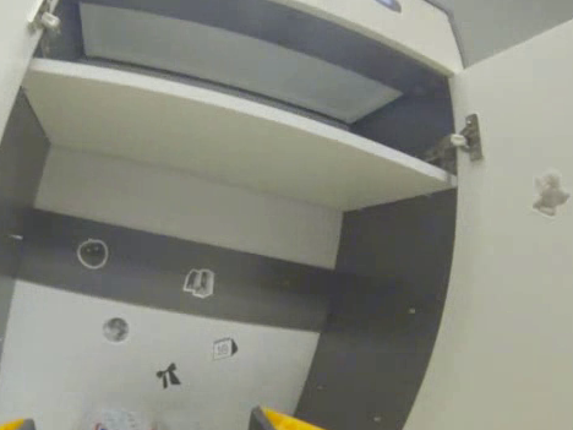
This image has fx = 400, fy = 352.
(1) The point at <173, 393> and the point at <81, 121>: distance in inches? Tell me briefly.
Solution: Approximately 19.5 inches.
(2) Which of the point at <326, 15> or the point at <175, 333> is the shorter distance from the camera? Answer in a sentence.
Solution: The closer one is the point at <326, 15>.
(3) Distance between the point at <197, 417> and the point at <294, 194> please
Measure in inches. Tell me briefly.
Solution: Close to 18.1 inches.
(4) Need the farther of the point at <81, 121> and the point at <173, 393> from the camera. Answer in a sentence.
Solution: The point at <173, 393> lies farther out.
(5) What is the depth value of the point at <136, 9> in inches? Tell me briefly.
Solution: Depth: 17.5 inches.
